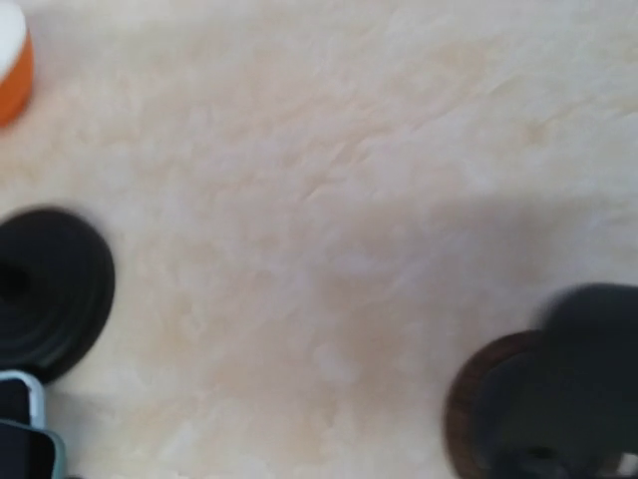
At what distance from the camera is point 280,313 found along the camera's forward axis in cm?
26.7

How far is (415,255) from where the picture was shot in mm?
273

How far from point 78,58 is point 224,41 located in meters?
0.12

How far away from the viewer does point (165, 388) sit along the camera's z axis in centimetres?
25.5

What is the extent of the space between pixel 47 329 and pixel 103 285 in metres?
0.04

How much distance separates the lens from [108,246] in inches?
11.54

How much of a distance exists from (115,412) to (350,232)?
0.16 meters

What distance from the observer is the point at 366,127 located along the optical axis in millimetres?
311

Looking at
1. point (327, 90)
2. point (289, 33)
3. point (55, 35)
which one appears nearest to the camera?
point (327, 90)

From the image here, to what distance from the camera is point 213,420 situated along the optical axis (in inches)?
9.68

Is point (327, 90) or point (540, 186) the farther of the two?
point (327, 90)

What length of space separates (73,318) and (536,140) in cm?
29.3

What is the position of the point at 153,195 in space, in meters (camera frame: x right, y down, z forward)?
(-0.099, -0.028, 0.305)

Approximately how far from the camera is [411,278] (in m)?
0.27

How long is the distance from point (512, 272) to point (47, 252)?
26.6cm

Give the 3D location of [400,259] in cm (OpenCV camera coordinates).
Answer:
(4.7, 1.1, 27.3)

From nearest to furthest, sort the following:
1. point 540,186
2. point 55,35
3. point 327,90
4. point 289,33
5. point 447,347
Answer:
1. point 447,347
2. point 540,186
3. point 327,90
4. point 289,33
5. point 55,35

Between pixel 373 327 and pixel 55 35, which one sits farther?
pixel 55 35

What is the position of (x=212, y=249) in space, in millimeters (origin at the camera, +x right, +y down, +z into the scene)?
(-57, 6, 286)

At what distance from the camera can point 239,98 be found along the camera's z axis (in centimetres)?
33.1

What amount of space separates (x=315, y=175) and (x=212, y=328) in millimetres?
107

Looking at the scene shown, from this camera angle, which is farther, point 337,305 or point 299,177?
point 299,177

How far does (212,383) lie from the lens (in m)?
0.25
